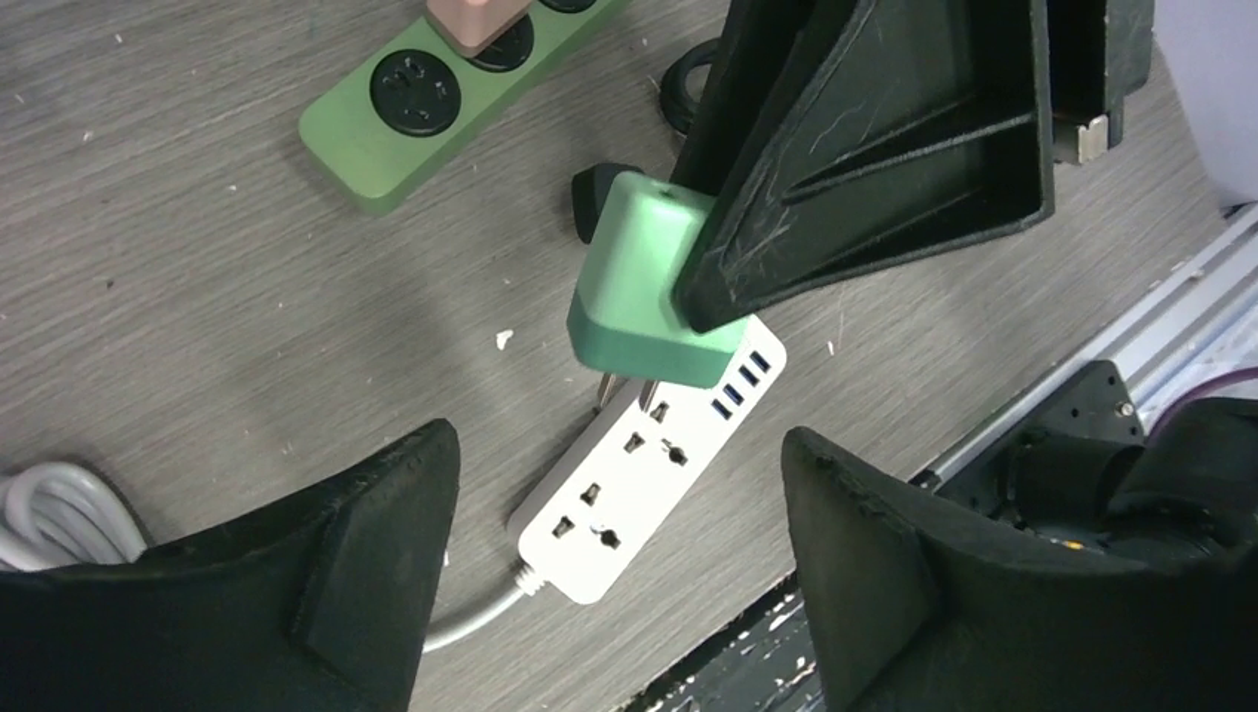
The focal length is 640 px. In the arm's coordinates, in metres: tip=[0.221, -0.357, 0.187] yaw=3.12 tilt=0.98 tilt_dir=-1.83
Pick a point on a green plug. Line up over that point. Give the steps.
Green plug: at (635, 341)
Going straight down, the gripper lands at: (505, 419)
Offset right in the image ≈ 0.006 m
Offset up in the image ≈ 0.023 m
Image right, in the arm's axes = (cos(yaw), sin(yaw)) = (cos(3.12), sin(3.12)) = (-1.000, 0.022)
Image up, in the arm's axes = (-sin(yaw), cos(yaw)) = (-0.022, -1.000)
Move = offset right × image right + offset up × image up = 0.006 × (-1.000, 0.022) + 0.023 × (-0.022, -1.000) = (-0.007, -0.023) m
Target = tip + move = (0.221, -0.357) + (-0.007, -0.023) = (0.214, -0.380) m
Length of the move = √((-0.007)² + (-0.023)²) = 0.024 m
Already lined up (within 0.02 m)? 0.024 ≥ 0.02, so no
